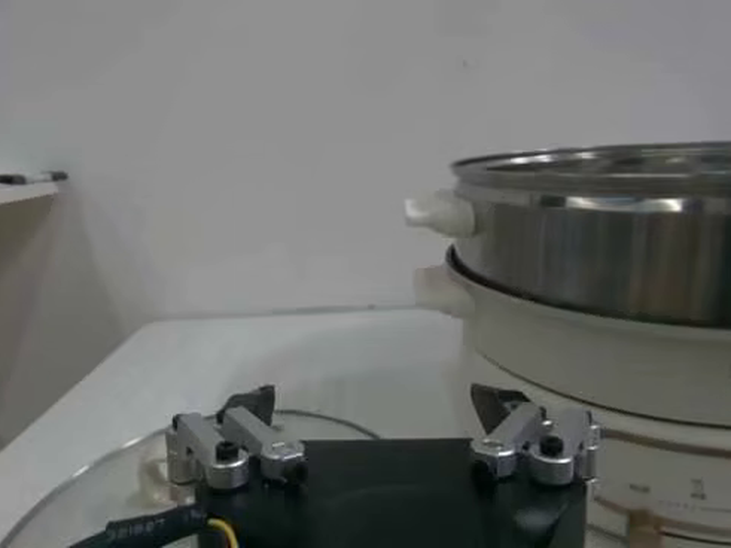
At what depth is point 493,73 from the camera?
2.055 feet

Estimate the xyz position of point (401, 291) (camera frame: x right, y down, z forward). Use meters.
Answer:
(0.051, 0.025, 0.706)

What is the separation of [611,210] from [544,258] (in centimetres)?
4.5

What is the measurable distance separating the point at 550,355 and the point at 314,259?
44.5cm

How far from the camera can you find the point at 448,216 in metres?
0.330

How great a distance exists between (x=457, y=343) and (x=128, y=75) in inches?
21.34

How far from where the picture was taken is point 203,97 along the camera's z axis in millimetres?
635

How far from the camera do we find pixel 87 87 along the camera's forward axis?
24.82 inches

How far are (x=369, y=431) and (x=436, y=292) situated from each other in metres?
0.145

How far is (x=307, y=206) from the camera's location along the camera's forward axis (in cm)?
67.3

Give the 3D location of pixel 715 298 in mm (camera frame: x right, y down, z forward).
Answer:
(166, 12, 236)

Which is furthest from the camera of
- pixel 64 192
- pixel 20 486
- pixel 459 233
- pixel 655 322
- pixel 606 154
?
pixel 64 192

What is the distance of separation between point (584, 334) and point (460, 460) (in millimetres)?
141

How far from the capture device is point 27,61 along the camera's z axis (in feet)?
2.040

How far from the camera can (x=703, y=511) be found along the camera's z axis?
26.4 cm

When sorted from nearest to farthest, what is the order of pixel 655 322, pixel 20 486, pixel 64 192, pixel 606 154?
1. pixel 655 322
2. pixel 20 486
3. pixel 606 154
4. pixel 64 192

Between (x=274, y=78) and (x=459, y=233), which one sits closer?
(x=459, y=233)

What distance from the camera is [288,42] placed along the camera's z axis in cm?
61.7

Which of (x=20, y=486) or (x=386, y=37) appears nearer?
(x=20, y=486)

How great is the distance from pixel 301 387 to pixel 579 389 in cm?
29.3

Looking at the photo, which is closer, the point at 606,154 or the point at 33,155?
the point at 606,154

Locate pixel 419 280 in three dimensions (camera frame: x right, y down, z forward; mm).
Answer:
(43, 5, 395)

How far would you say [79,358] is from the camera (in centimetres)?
73.2
